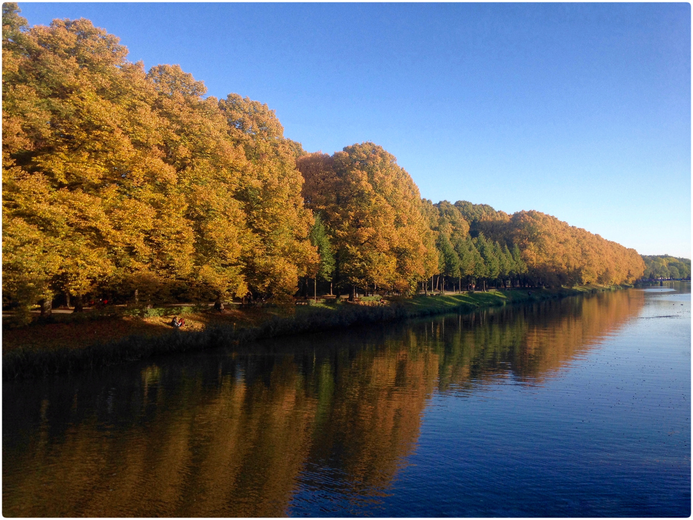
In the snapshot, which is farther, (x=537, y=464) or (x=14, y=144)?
(x=14, y=144)

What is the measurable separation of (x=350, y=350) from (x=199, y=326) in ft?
37.0

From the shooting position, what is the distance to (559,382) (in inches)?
975

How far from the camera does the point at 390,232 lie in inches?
2149

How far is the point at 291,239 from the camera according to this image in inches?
1772

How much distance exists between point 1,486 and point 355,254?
42415 mm

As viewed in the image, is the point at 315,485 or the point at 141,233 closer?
the point at 315,485

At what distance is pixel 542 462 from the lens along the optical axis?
46.9 feet

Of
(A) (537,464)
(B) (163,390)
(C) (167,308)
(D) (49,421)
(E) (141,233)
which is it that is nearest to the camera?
(A) (537,464)

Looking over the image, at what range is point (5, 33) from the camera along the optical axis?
93.8 ft

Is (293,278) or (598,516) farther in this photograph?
(293,278)

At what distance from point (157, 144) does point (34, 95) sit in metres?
10.7

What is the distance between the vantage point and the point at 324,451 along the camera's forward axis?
15188 millimetres

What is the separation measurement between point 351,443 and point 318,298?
43.7 m

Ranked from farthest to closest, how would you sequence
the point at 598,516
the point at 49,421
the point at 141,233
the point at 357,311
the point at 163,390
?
the point at 357,311, the point at 141,233, the point at 163,390, the point at 49,421, the point at 598,516

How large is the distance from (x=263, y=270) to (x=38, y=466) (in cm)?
2780

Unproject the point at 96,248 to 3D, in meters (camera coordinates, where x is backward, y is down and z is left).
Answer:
(-28.12, -0.65, 14.31)

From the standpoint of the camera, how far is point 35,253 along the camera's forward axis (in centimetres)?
2388

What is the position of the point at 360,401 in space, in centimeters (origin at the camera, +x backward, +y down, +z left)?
(-2114, 607, -61)

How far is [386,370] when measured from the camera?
91.5 feet

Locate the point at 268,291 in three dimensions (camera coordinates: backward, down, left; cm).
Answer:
(-4397, 277, 698)

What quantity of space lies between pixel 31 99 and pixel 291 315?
25.4 meters

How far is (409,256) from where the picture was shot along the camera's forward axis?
57.8 meters
